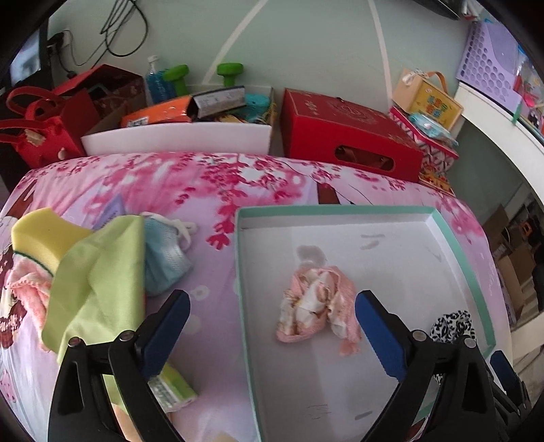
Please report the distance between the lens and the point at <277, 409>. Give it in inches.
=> 4.7 inches.
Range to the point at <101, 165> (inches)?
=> 10.3 inches.
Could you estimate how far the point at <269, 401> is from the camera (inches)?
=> 4.8 inches.
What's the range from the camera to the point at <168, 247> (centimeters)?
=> 16.9 centimeters.
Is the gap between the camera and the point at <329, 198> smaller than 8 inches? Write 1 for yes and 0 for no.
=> 0
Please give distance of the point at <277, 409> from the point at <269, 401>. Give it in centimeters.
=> 0.9 centimeters.
